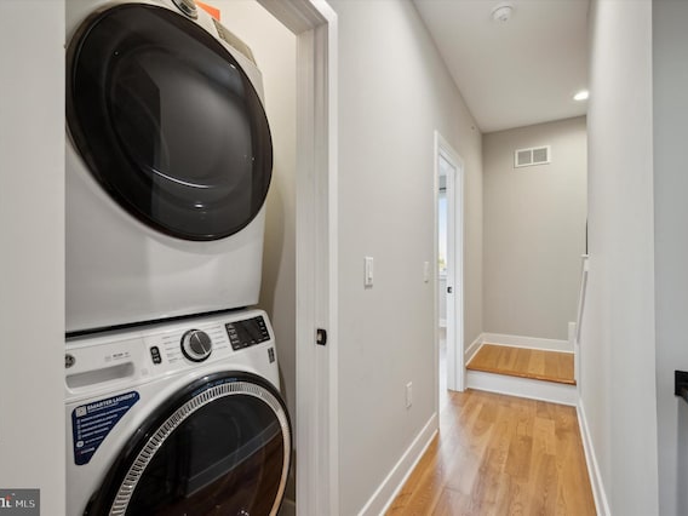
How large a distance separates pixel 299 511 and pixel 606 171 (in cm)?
191

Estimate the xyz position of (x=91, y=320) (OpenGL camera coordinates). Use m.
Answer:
(-0.56, -0.14, -0.78)

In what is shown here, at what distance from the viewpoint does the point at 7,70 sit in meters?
0.45

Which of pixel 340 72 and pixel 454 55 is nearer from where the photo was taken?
pixel 340 72

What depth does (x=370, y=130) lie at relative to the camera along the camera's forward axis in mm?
1611

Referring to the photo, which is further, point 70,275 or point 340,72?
point 340,72

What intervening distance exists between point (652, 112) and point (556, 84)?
2.70 metres

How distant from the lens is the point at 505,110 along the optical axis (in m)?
3.60

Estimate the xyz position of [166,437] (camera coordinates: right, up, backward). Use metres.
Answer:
(-0.40, -0.41, -0.80)

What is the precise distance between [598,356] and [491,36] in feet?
6.95

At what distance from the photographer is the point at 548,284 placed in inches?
155

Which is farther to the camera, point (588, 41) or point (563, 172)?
point (563, 172)

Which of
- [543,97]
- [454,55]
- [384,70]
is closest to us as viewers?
[384,70]

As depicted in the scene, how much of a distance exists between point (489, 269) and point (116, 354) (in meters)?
4.14

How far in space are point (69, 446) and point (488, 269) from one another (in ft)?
13.9

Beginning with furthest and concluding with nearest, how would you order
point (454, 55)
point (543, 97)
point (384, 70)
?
point (543, 97)
point (454, 55)
point (384, 70)

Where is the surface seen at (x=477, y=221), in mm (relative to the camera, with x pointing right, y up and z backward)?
(1521, 419, -4023)

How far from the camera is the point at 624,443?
1218mm

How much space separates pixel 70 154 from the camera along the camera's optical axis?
0.72 metres

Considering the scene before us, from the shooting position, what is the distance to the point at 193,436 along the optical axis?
0.87 meters

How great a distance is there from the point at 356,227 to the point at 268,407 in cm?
77

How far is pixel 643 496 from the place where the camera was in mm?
961

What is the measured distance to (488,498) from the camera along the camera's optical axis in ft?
5.86
